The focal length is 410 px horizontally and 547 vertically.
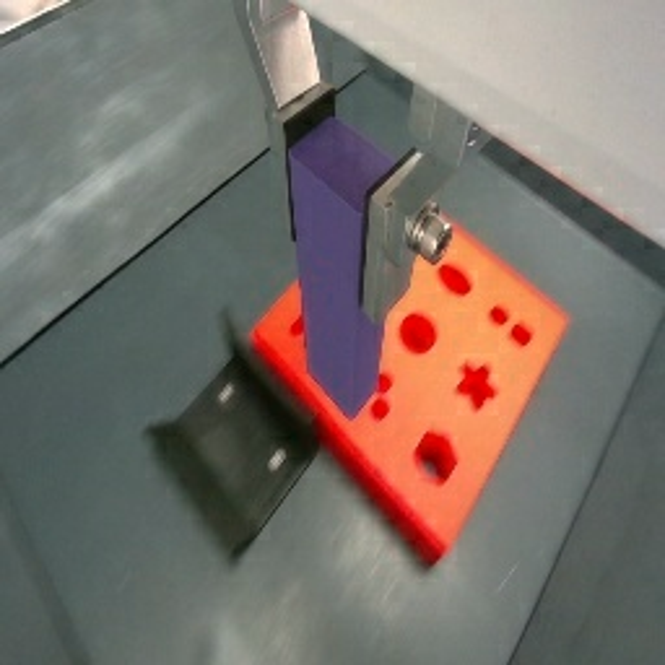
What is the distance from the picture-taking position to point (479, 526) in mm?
376

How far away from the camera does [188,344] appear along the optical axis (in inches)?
17.63

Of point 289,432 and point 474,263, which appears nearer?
point 289,432

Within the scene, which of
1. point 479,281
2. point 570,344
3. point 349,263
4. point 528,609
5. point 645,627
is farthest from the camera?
point 570,344

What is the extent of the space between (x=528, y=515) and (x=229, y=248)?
39.5 cm

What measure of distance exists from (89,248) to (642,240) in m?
0.66

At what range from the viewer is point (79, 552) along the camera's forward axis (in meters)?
0.36

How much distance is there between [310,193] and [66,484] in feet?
1.22

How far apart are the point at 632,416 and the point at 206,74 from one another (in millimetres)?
580

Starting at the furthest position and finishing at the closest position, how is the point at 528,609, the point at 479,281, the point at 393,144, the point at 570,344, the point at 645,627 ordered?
1. the point at 393,144
2. the point at 570,344
3. the point at 479,281
4. the point at 528,609
5. the point at 645,627

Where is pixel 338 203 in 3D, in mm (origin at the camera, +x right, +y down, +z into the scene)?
(5, -31, 131)

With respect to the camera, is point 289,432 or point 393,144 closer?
point 289,432

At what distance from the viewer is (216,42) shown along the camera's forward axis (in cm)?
53.4

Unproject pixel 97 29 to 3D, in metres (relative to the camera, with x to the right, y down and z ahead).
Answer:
(-0.262, -0.262, 0.462)

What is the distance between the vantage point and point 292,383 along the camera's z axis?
0.38 m

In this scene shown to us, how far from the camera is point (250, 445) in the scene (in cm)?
39.5

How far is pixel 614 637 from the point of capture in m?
0.30

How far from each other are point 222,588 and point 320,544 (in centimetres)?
9.0

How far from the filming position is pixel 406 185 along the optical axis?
11.6 centimetres

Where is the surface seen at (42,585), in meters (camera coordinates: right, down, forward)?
(-0.241, 0.163, 0.343)

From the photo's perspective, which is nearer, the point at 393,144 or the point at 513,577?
the point at 513,577

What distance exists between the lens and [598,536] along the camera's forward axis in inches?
13.88

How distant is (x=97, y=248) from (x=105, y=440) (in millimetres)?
175
